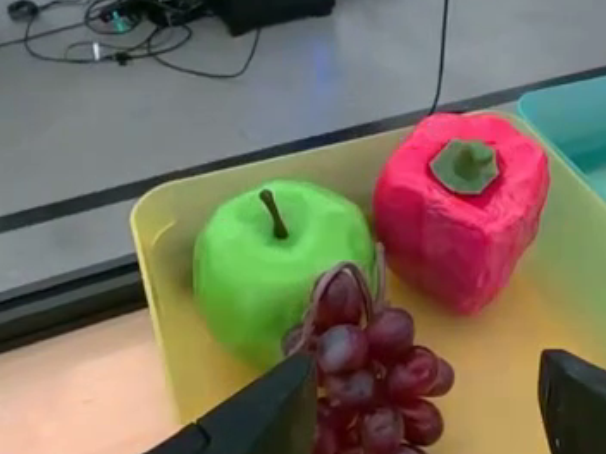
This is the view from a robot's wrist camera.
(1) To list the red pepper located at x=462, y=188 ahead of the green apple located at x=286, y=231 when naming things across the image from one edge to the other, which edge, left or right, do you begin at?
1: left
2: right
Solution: 2: right
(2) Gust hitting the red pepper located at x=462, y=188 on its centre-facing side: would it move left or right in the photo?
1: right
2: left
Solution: 1: right
